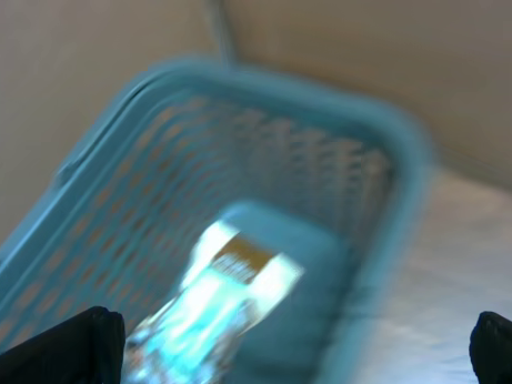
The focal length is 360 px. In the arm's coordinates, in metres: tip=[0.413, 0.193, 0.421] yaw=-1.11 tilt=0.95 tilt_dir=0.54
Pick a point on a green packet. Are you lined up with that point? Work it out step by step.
Green packet: at (241, 278)
Going straight down, the gripper lands at: (321, 379)
Offset right in the image ≈ -0.103 m
Offset up in the image ≈ 0.121 m
Image right, in the arm's axes = (cos(yaw), sin(yaw)) = (cos(-1.11), sin(-1.11)) = (0.445, -0.896)
Image up, in the arm's axes = (-sin(yaw), cos(yaw)) = (0.896, 0.445)
Move = offset right * image right + offset up * image up = -0.103 * (0.445, -0.896) + 0.121 * (0.896, 0.445) = (0.063, 0.146) m
New position = tip + move = (0.413, 0.193) + (0.063, 0.146) = (0.476, 0.339) m
Distance to move = sqrt(0.063^2 + 0.146^2) = 0.159 m
Lined up (within 0.02 m)? 0.159 >= 0.02, so no
